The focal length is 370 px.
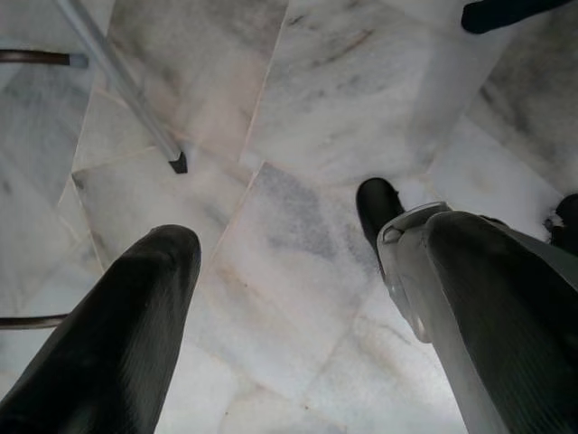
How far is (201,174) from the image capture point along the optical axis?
2.086 ft

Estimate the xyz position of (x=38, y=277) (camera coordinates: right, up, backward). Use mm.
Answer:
(-493, -116, -702)

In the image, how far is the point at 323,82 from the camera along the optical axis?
0.593m

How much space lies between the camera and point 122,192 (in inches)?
25.96

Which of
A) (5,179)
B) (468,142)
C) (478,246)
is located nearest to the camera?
(478,246)

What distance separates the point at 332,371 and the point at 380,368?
0.081 meters

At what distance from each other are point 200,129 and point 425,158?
1.241 feet

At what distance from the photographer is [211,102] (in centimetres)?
62.4

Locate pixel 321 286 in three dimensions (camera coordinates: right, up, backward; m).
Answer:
(0.048, -0.117, -0.619)

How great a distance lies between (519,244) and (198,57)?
0.647m

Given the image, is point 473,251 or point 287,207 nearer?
point 473,251

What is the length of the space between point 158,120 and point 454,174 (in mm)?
508

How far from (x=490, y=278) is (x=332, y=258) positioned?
54.2cm

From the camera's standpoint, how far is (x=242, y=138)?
24.43 inches

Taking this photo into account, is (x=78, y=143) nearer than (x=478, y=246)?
No

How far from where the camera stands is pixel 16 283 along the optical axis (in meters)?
0.711

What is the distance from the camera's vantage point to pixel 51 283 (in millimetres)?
699

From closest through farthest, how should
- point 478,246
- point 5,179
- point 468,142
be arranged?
point 478,246, point 468,142, point 5,179

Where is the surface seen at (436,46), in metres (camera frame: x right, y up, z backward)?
(0.224, 0.266, -0.564)

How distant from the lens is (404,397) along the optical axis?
2.003 ft

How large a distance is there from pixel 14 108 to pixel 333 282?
2.203 feet

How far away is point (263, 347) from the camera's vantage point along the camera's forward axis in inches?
25.33
